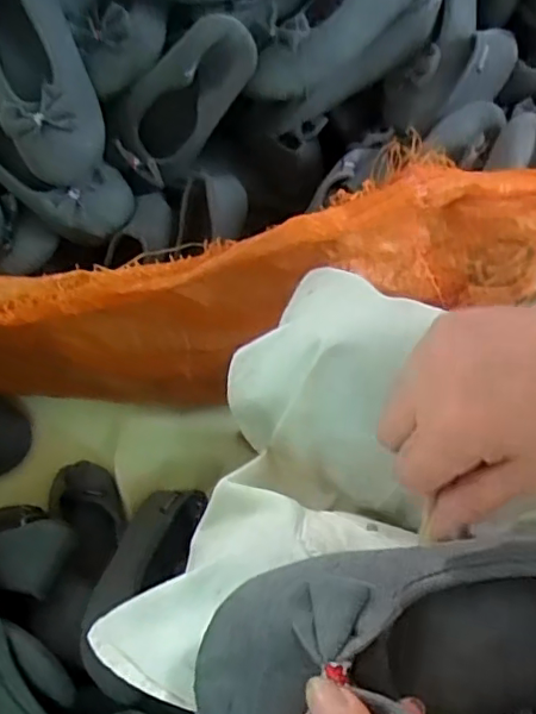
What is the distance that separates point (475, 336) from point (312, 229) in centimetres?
28.0

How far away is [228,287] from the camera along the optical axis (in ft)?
2.03

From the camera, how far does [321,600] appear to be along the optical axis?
29.1 cm

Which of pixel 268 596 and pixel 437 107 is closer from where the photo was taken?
pixel 268 596

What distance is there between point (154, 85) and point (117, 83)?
0.08m

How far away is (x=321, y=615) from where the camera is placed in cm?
28.9

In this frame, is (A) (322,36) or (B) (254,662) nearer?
(B) (254,662)

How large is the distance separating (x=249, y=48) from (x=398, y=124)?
0.18 m

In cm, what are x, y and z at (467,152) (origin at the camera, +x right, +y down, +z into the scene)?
(20.6, -21.1, 68.9)

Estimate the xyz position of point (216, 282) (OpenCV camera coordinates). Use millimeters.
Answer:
(-48, -68, 615)

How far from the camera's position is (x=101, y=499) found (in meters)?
0.76

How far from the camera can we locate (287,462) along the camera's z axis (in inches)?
18.84

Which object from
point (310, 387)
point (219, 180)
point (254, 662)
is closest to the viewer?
point (254, 662)

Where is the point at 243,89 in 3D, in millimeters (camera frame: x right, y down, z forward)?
(-25, -275, 692)

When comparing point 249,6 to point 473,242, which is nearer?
point 473,242

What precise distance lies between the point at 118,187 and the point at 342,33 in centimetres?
29.0

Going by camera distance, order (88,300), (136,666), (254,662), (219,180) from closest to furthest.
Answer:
1. (254,662)
2. (136,666)
3. (88,300)
4. (219,180)

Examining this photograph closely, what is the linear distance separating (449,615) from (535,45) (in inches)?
30.49

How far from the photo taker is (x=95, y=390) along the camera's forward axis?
79.6cm

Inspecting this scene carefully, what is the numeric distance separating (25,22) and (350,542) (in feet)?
1.98

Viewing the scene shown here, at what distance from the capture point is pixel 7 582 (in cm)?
63.7

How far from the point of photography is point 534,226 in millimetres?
610

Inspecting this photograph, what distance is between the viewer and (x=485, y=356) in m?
0.28
